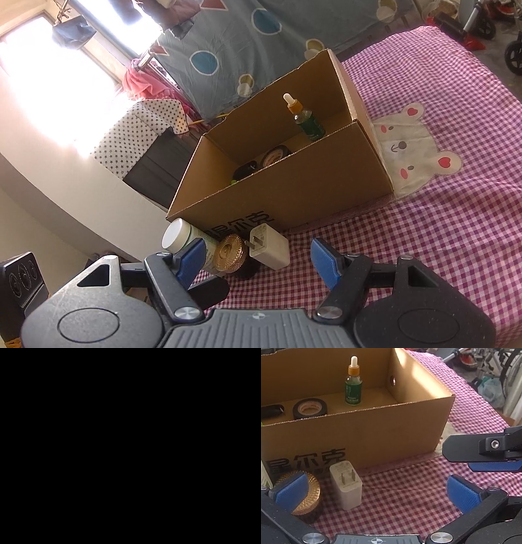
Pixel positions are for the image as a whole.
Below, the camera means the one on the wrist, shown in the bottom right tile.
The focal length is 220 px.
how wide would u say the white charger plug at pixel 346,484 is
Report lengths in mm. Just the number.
31
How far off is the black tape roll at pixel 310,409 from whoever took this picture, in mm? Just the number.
382
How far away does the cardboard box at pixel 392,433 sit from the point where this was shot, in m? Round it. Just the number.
0.27
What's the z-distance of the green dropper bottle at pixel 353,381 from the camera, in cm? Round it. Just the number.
38
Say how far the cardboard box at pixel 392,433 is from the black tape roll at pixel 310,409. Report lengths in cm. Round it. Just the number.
18
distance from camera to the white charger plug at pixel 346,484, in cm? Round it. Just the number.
23
